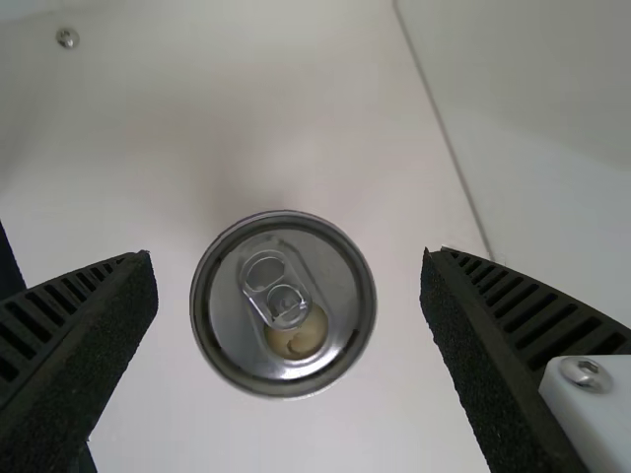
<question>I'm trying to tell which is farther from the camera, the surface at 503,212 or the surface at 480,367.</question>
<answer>the surface at 503,212</answer>
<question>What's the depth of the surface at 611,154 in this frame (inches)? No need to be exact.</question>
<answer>8 inches</answer>
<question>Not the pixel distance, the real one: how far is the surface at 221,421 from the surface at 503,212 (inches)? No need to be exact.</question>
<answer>9 inches</answer>
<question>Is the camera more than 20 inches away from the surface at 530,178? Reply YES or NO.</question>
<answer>NO</answer>
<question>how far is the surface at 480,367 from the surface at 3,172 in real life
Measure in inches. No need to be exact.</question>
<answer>11 inches</answer>
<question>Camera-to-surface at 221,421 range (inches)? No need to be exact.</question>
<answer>10 inches</answer>
